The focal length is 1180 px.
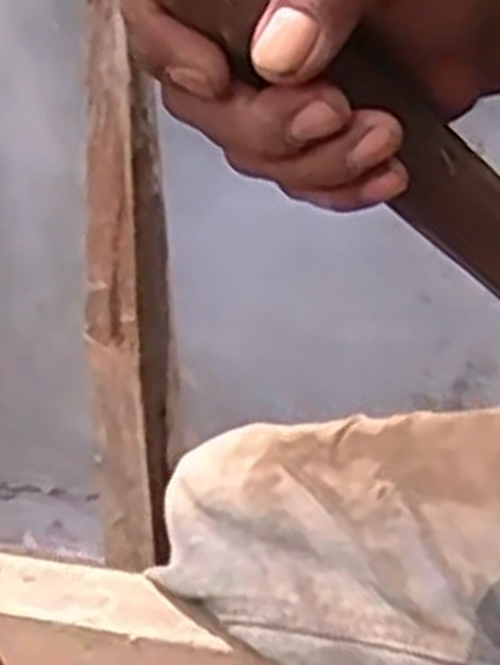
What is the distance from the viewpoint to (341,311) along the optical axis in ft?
4.71

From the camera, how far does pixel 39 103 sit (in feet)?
5.03

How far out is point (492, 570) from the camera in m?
0.48

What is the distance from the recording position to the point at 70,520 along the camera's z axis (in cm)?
175.0

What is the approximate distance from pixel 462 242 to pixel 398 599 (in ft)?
0.60

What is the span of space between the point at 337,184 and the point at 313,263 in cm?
107.4

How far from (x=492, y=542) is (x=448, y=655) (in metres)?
0.05

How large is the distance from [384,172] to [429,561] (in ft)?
0.73

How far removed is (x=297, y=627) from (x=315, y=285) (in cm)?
89.7

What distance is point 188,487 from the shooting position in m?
0.66

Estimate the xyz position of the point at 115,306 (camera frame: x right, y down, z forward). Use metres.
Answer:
(-0.095, -0.019, 0.846)

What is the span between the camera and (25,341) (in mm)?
1642

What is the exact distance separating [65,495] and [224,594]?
118.6cm

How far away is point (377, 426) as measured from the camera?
1.973ft

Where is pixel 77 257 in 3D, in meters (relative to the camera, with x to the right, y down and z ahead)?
(-0.234, -0.103, 1.613)

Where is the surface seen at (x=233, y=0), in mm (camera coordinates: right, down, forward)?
(-4, -88, 308)

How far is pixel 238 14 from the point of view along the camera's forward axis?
0.31 m

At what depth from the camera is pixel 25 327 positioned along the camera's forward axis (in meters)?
1.64
